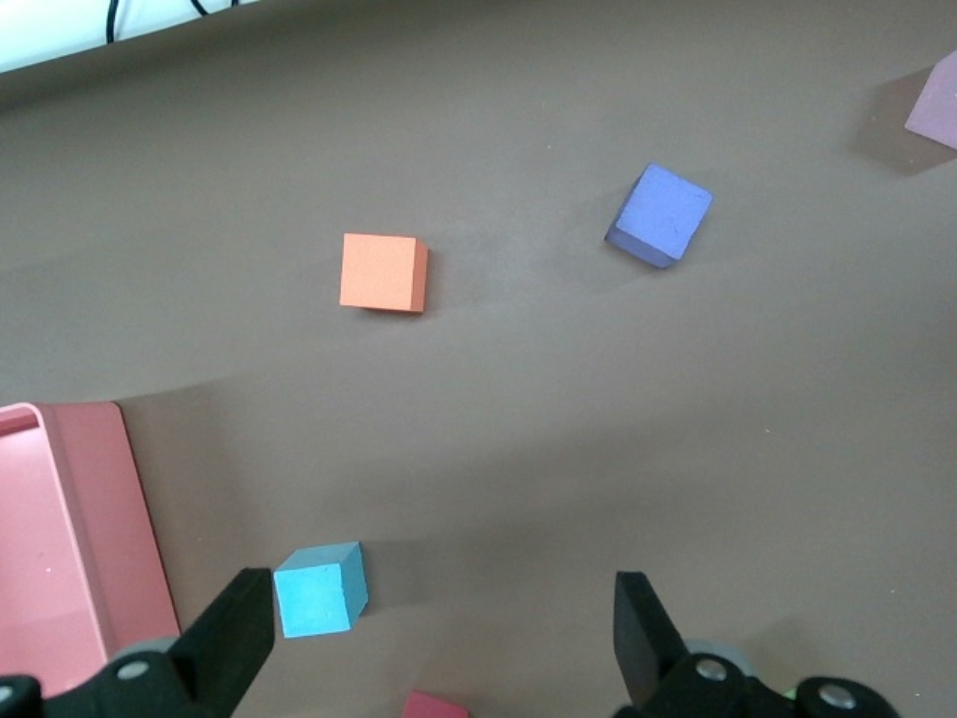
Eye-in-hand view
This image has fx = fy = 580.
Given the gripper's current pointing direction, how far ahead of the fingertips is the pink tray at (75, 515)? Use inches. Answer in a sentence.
Along the tool axis, the pink tray at (75, 515) sits beyond the tool tip by 11.7 inches.
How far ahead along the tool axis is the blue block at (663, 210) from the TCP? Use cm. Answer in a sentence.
The approach-axis offset between the TCP and the blue block at (663, 210) is 31.4 centimetres.
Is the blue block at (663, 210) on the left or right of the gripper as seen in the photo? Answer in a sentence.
To center on the blue block at (663, 210), the arm must translate right.
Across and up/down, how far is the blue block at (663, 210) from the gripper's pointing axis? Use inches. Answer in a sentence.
The alignment correction needed for the blue block at (663, 210) in the gripper frame is 6.1 inches right and 6.3 inches up.
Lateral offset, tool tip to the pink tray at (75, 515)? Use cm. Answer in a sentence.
The left-right offset of the pink tray at (75, 515) with respect to the end effector is 32.4 centimetres left.
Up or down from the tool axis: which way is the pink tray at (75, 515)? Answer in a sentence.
For pointing at the pink tray at (75, 515), the required vertical shift in gripper coordinates is down.
